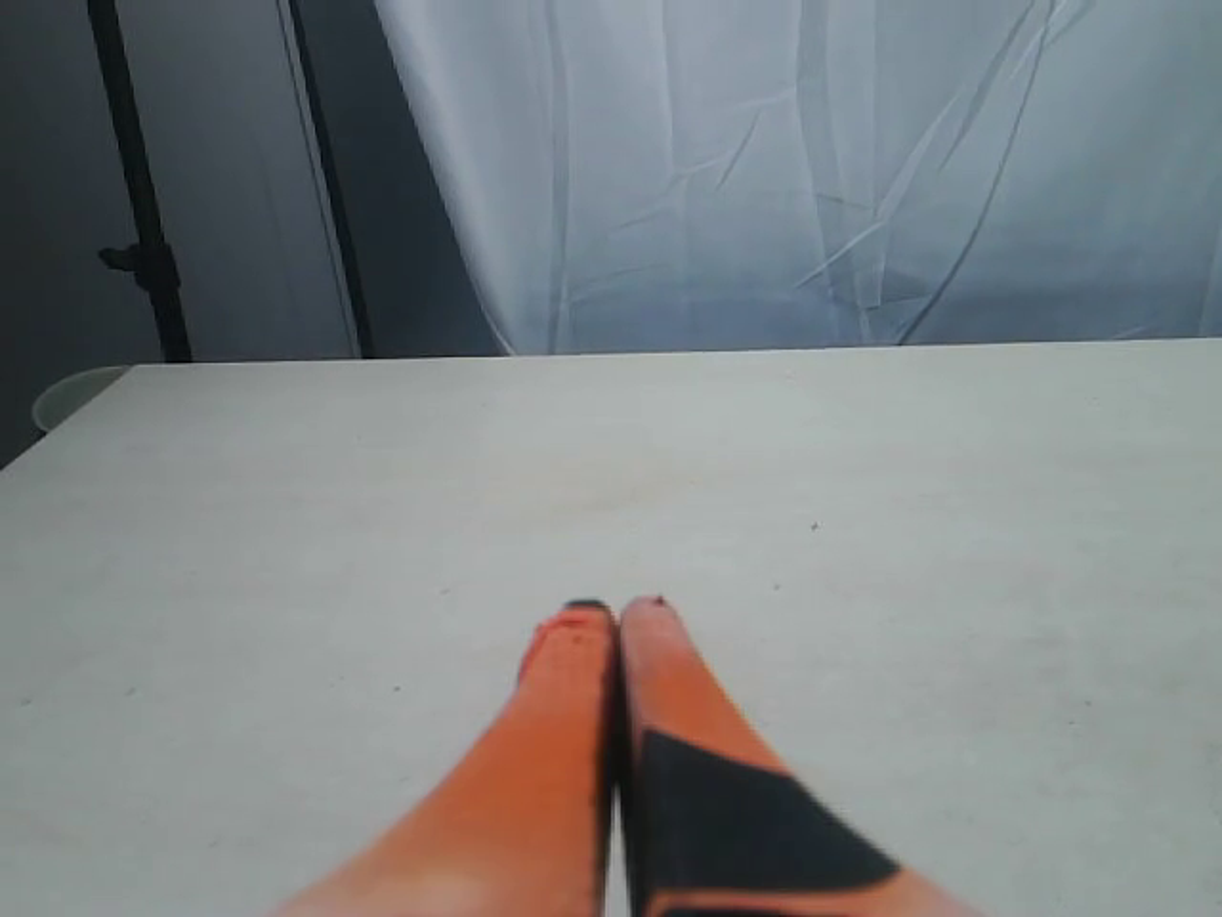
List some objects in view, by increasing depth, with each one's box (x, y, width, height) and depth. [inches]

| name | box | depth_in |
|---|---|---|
| white plastic sheet | [378, 0, 844, 353] | 29.3 |
| black metal pole | [86, 0, 107, 363] | 29.7 |

